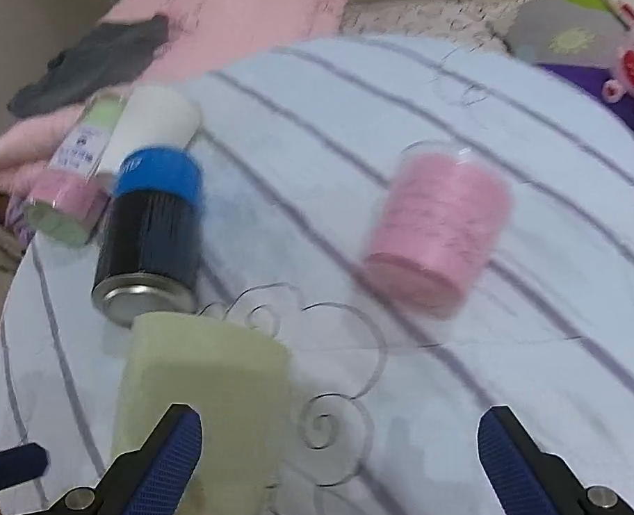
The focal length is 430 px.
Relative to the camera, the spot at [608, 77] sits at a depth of 48.8 centimetres.
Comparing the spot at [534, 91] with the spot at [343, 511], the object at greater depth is the spot at [534, 91].
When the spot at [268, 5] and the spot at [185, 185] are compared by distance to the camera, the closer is the spot at [185, 185].
